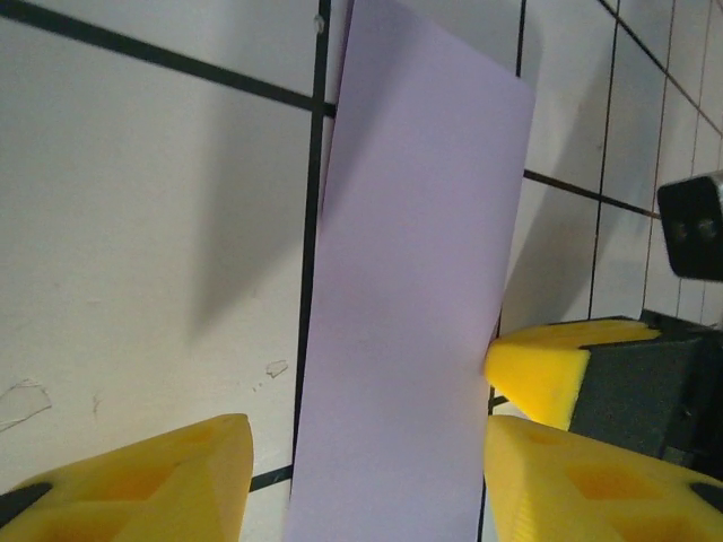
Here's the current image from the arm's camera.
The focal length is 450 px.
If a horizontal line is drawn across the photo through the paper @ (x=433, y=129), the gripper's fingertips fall below it.
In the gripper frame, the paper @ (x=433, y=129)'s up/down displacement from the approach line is 4.9cm up.
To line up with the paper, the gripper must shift right.
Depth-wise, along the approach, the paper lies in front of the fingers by 8.8cm.
